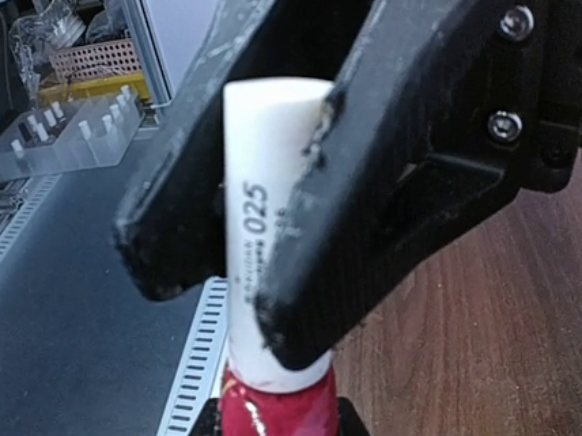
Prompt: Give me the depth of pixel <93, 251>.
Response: about 22.5 inches

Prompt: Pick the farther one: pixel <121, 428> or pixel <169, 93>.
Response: pixel <169, 93>

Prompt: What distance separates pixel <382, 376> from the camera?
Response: about 15.6 inches

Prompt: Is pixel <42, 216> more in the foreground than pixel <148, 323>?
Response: no

